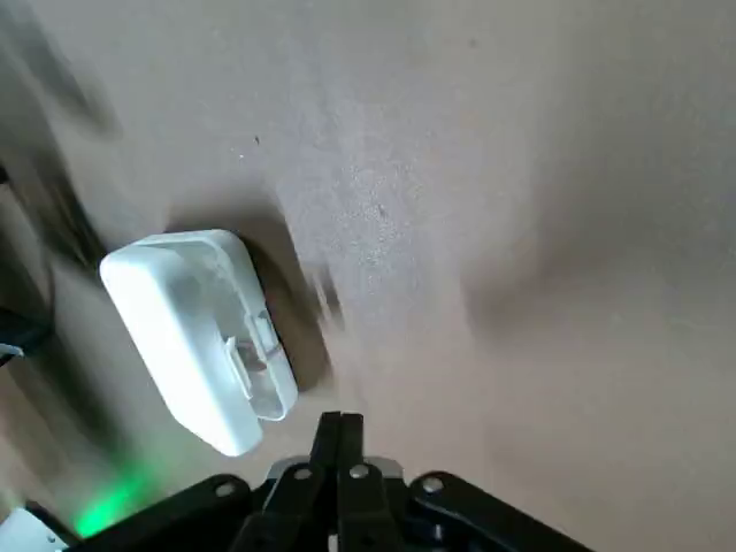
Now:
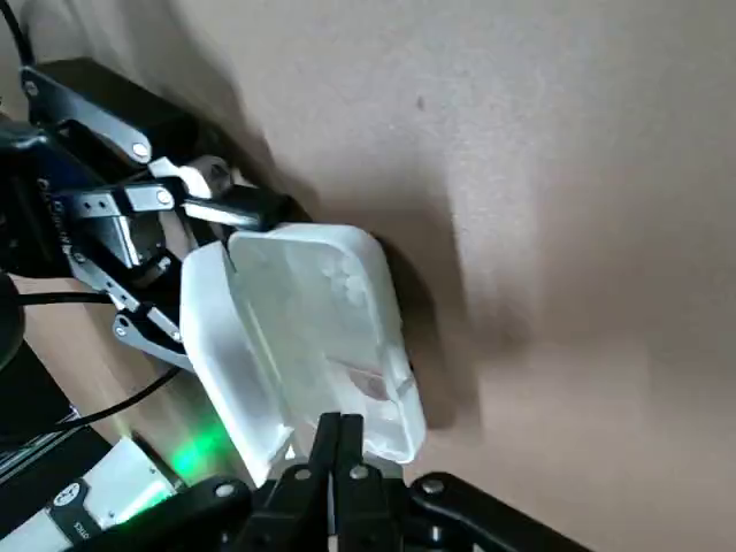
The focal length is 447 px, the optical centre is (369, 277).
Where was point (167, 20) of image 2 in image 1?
[68, 86]
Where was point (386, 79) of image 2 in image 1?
[232, 126]
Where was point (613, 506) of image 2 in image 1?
[427, 416]
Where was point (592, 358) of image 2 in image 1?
[387, 302]
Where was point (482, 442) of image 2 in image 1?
[339, 392]
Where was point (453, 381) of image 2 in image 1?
[310, 344]
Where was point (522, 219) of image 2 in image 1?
[327, 211]
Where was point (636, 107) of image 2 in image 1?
[368, 137]
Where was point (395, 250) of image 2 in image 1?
[255, 246]
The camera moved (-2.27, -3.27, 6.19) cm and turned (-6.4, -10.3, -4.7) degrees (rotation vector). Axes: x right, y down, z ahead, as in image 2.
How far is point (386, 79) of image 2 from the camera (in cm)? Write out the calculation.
Match in image 1: (232, 126)
Lens distortion: small
Corrected for the turn = (232, 126) rotated by (6.4, 10.3, 4.7) degrees = (327, 67)
Disparity in x = 327 - 386 = -59 px
Pixels from centre = 327 - 369 = -42 px
Depth = (focal length × move right - pixels from centre × move ahead) / disparity = (447 × (-2.27) - (-42) × 6.19) / (-59) = (-1014.69 - (-259.98)) / (-59) = -754.71 / (-59) = 12.8 cm
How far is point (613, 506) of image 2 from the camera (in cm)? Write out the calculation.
Match in image 1: (427, 416)
Lens distortion: small
Corrected for the turn = (427, 416) rotated by (6.4, 10.3, 4.7) degrees = (499, 375)
Disparity in y = 375 - 506 = -131 px
Pixels from centre = 375 - 277 = 98 px
Depth = (focal length × move down - pixels from centre × move ahead) / disparity = (447 × (-3.27) - 98 × 6.19) / (-131) = (-1461.69 - 606.62) / (-131) = -2068.31 / (-131) = 15.8 cm
